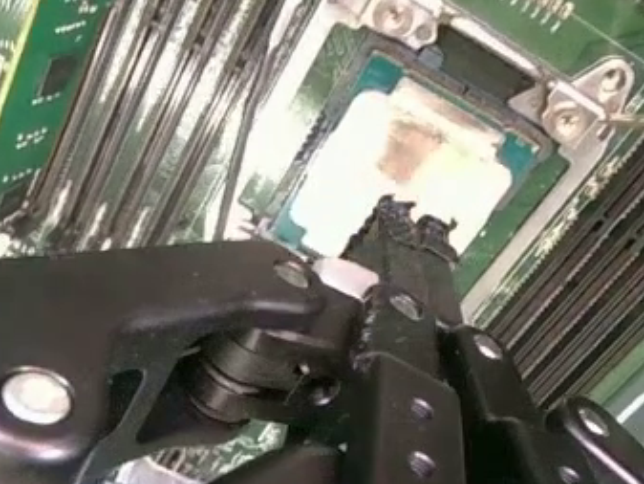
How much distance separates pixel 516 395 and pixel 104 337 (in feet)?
0.211

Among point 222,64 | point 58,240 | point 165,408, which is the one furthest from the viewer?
point 58,240

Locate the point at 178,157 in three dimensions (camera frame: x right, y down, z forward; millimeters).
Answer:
(-35, -20, 189)

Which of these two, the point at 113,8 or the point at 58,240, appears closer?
the point at 113,8

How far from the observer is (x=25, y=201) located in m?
0.189

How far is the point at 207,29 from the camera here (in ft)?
0.570

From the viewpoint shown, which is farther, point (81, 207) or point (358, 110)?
point (81, 207)

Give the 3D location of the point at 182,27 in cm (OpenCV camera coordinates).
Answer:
(-3.1, -4.7, 17.4)

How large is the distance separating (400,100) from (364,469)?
0.369 feet

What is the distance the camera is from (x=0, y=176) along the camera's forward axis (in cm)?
16.8

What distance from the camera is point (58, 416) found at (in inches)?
2.70

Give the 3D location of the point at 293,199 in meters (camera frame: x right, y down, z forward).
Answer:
(-0.007, -0.010, 0.188)

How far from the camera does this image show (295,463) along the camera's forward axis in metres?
0.080

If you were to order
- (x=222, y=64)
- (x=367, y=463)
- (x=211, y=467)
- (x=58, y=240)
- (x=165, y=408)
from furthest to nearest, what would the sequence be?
1. (x=211, y=467)
2. (x=58, y=240)
3. (x=222, y=64)
4. (x=165, y=408)
5. (x=367, y=463)

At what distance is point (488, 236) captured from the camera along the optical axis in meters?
0.193

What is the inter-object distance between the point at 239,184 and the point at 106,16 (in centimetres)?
4.9

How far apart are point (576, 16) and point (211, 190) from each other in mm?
95

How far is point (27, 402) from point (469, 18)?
0.428ft

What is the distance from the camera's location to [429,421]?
0.089 m

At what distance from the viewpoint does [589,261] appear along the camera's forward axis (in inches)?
7.73

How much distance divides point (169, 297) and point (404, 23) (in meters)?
0.097

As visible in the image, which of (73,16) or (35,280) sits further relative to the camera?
(73,16)

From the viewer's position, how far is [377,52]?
0.171m
